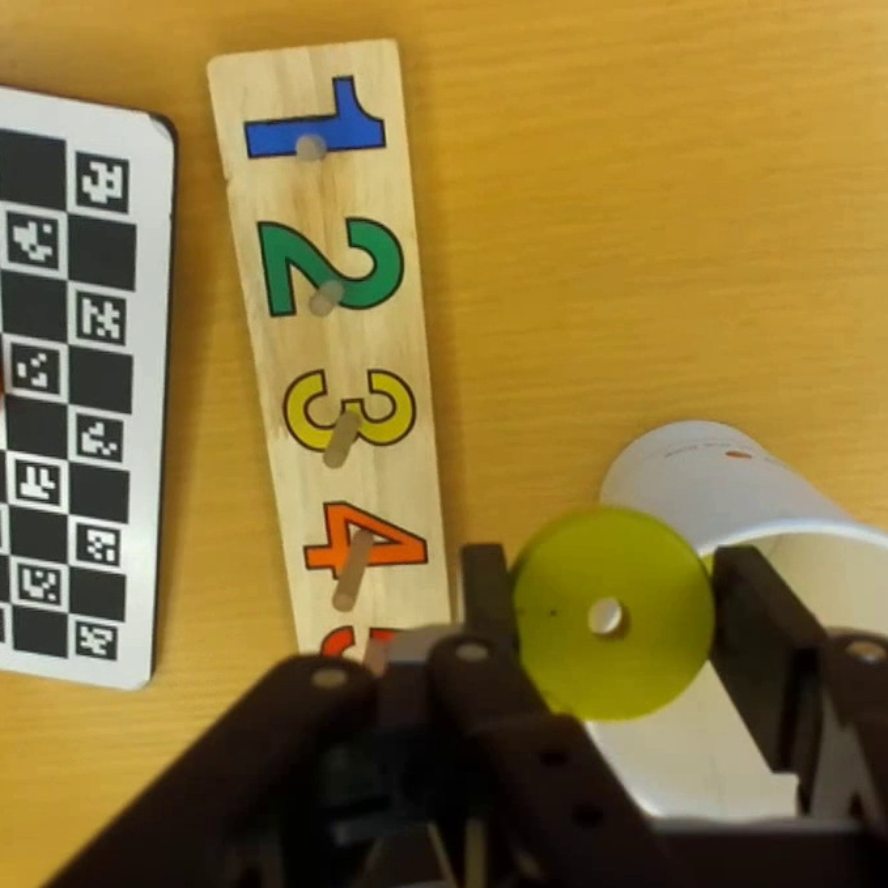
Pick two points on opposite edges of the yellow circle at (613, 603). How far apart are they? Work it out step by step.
True span ~ 3.9 cm
Endpoints: (610, 506), (617, 720)
Span in the image = sqrt((617 - 610)**2 + (720 - 506)**2) = 214 px
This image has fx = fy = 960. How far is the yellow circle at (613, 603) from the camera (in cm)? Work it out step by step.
Distance from the camera = focal length * true span / span in the image = 960 * 3.9 / 214 = 17.5 cm
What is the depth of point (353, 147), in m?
0.271
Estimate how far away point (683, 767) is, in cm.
24.9
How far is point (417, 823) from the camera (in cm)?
12.1
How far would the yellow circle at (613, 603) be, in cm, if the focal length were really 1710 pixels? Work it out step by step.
Distance from the camera = focal length * true span / span in the image = 1710 * 3.9 / 214 = 31.2 cm
